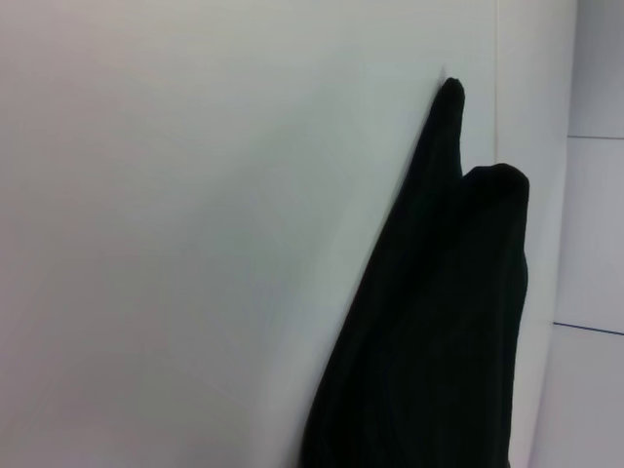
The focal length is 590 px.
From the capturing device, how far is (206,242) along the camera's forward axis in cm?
11.6

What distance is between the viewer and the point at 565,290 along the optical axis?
1.141 meters

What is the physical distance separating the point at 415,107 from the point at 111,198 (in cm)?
15.8

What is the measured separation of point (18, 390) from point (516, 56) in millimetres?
414

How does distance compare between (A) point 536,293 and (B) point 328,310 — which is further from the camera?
(A) point 536,293

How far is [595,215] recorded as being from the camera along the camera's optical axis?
1041mm

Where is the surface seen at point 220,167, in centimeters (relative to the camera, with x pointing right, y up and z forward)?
(-1.7, 1.4, 11.8)

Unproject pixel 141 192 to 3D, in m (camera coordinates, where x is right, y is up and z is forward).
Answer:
(-0.027, 0.008, 0.099)

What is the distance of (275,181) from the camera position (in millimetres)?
138

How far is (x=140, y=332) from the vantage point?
10.3 centimetres

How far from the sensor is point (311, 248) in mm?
159

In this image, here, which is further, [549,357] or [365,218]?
[549,357]

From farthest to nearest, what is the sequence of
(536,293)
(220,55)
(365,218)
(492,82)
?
1. (536,293)
2. (492,82)
3. (365,218)
4. (220,55)

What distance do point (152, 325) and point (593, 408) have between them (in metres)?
1.088

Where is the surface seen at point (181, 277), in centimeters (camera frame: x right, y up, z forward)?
(-2.3, -0.7, 11.1)

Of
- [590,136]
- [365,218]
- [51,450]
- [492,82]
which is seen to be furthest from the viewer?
[590,136]

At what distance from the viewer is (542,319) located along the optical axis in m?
0.922

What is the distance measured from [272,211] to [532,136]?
0.472 meters

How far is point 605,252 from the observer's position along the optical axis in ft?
3.504

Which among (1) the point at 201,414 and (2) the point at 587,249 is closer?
(1) the point at 201,414

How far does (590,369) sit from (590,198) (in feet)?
1.013

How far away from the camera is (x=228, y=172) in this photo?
0.120m

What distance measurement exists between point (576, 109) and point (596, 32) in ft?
0.425
